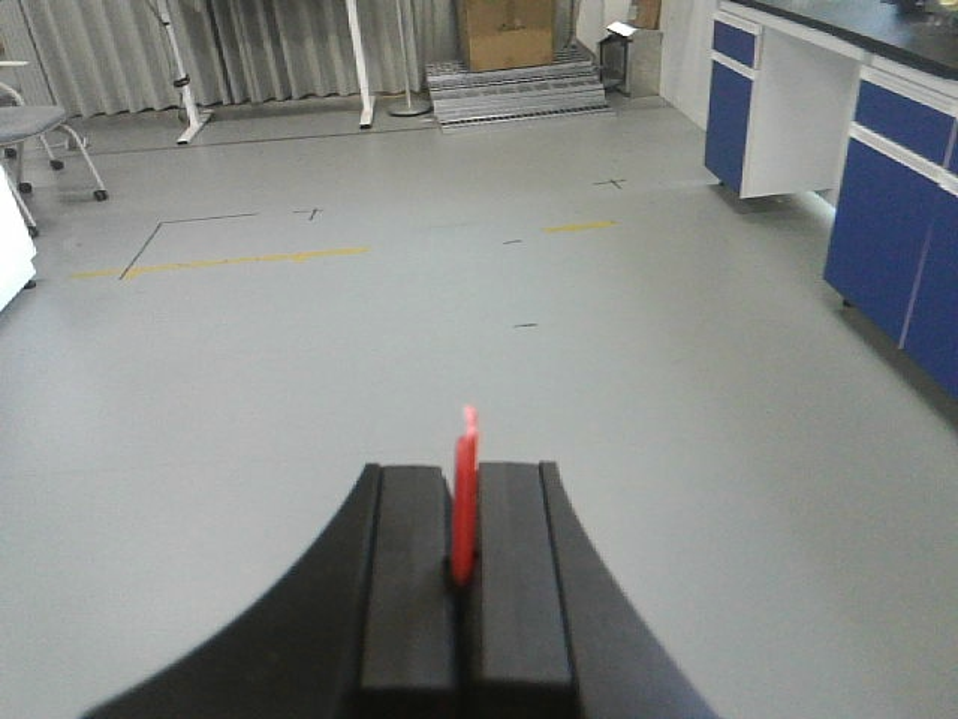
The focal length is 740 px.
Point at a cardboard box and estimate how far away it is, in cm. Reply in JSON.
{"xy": [503, 33], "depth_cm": 406.7}
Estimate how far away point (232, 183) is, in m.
3.437
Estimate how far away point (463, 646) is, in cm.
8.1
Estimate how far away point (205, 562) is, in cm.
146.2
